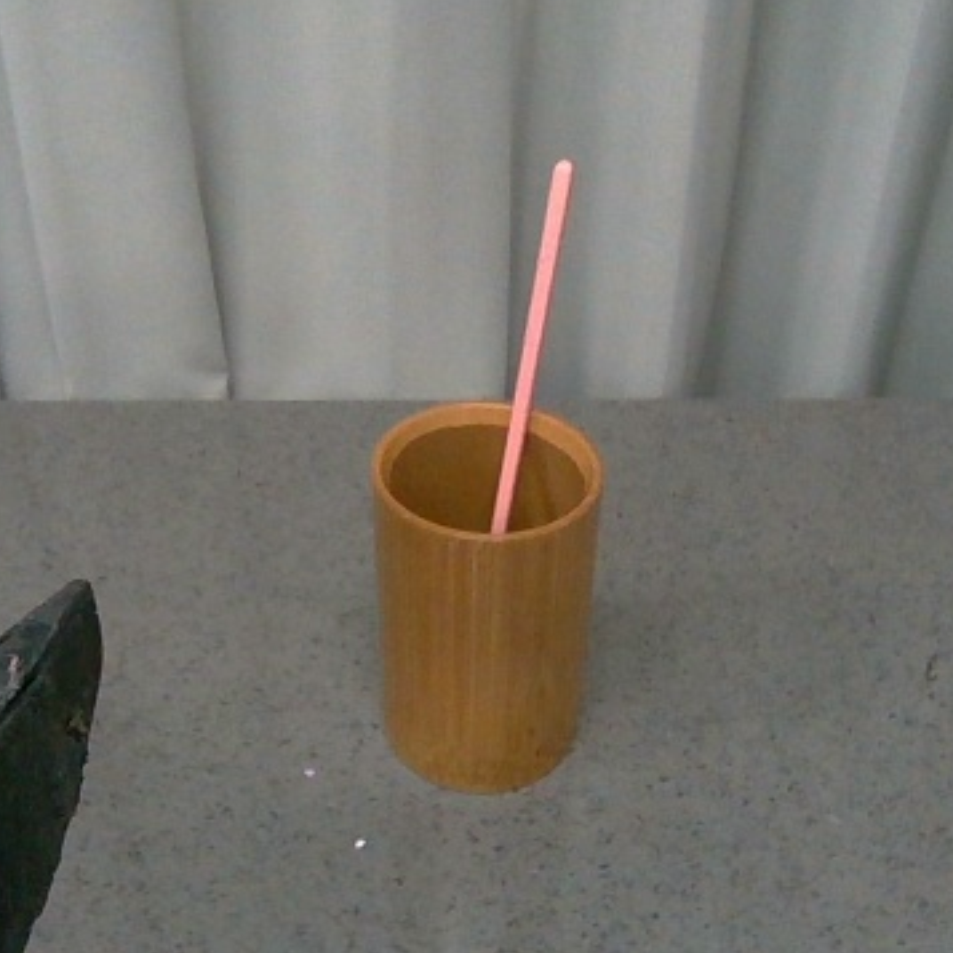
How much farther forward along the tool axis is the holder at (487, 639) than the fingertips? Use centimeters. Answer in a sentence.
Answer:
The remaining forward travel before the fingers are even with the holder at (487, 639) is 19.6 centimeters.
